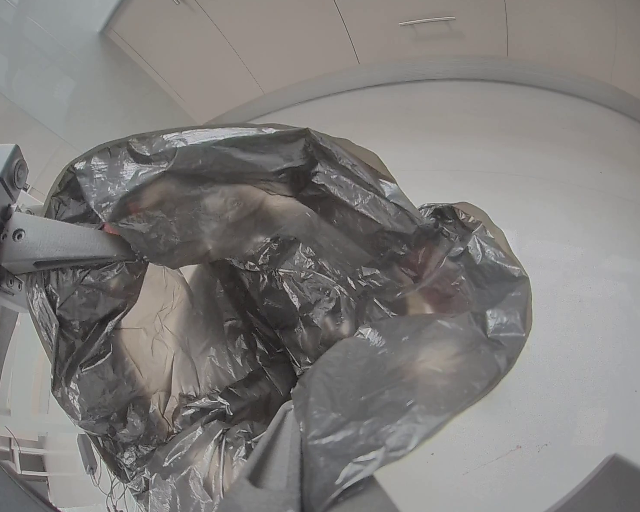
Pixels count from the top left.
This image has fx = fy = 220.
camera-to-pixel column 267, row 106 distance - 85 cm
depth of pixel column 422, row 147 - 50 cm
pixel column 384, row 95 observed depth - 66 cm
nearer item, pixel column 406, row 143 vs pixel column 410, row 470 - pixel column 410, row 470
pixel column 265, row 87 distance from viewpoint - 74 cm
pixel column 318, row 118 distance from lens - 73 cm
